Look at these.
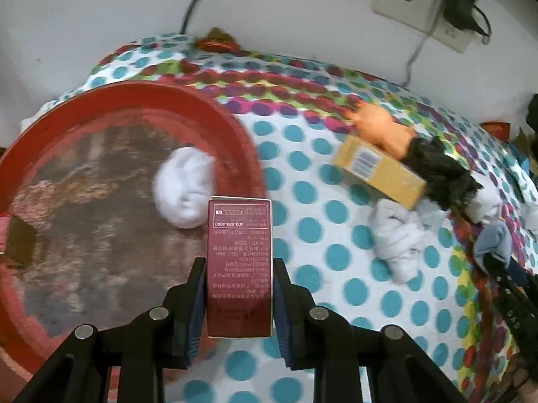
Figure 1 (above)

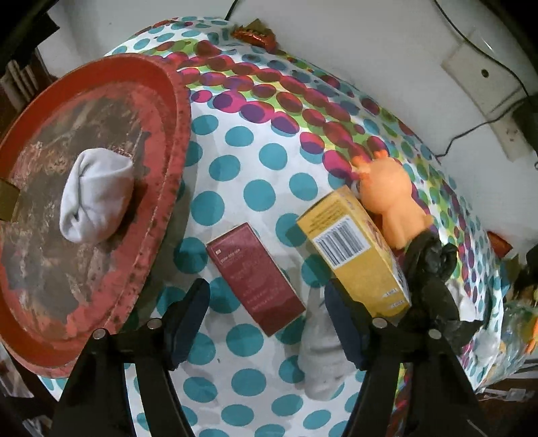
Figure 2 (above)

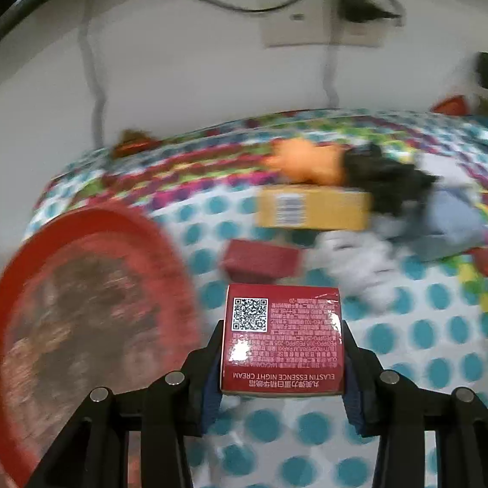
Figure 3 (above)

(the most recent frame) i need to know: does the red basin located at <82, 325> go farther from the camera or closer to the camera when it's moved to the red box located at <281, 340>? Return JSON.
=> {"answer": "closer"}
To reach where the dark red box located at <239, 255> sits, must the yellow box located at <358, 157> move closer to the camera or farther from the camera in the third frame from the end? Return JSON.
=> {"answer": "closer"}
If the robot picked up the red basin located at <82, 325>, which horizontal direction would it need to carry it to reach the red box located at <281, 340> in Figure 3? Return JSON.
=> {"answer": "right"}
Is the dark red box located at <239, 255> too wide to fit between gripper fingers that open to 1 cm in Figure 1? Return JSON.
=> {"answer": true}
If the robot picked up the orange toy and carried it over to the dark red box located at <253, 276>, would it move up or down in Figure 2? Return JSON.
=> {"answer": "down"}
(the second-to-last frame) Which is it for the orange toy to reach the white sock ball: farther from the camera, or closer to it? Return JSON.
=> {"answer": "closer"}
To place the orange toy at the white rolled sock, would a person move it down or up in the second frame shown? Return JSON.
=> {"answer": "down"}
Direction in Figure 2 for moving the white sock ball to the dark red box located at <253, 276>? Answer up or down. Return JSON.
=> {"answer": "down"}
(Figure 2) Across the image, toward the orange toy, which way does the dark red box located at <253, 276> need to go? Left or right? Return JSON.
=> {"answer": "right"}
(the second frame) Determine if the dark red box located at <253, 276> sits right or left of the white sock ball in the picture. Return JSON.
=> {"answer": "right"}
